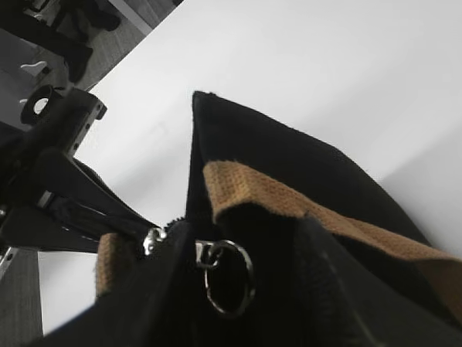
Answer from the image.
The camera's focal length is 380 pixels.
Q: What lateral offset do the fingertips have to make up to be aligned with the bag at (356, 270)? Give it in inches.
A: right 1.0
